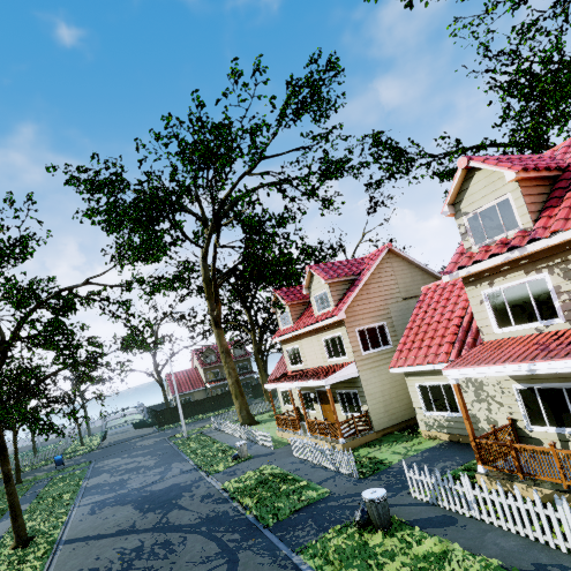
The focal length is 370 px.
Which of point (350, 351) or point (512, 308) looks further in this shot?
point (350, 351)

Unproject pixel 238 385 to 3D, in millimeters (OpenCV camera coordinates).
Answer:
(-4185, 8791, 31092)

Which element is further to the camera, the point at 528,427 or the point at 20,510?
the point at 20,510

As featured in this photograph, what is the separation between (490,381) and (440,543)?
262 inches

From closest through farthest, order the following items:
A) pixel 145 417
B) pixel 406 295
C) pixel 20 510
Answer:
1. pixel 20 510
2. pixel 406 295
3. pixel 145 417

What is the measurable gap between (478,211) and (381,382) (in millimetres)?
9950

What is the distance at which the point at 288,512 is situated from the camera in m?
12.1

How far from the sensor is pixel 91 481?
78.1 feet

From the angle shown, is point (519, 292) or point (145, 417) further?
point (145, 417)

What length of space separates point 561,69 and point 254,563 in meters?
29.1

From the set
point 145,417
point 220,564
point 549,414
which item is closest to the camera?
point 220,564

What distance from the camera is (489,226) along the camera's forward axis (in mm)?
11875

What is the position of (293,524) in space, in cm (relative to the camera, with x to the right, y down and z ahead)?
(23, 759, 1119)

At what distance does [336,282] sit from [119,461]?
78.2 ft

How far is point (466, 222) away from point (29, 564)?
19450 millimetres

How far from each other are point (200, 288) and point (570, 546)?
42.3m

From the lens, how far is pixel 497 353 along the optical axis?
10647 millimetres

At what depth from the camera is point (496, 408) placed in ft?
43.6

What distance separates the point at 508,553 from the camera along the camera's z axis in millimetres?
7792

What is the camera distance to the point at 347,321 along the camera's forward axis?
19.1 meters

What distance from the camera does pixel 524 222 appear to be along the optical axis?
35.9 ft

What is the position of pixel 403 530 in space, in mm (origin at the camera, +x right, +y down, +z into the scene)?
(3014, 6366, 9373)

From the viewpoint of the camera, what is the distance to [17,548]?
1377cm
